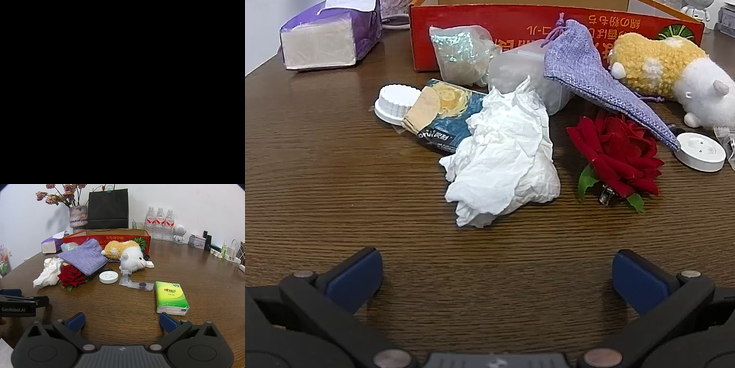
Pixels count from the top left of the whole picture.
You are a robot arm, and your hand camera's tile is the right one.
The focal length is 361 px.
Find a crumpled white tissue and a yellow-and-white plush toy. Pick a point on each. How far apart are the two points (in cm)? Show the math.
Crumpled white tissue: pixel (501, 159), depth ~ 18.3 cm
Yellow-and-white plush toy: pixel (679, 72), depth ~ 28.4 cm
Offset across the image ~ 17.8 cm
Depth offset = 28.4 - 18.3 = 10.1 cm
Distance = sqrt(offset across the image**2 + depth offset**2) = sqrt(17.8**2 + 10.1**2) = 20.5 cm
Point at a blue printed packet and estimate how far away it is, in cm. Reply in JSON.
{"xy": [443, 116], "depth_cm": 23.9}
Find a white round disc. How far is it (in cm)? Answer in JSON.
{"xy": [700, 151], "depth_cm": 22.6}
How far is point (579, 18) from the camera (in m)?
0.334
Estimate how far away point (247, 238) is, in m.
0.163
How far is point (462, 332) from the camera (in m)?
0.130
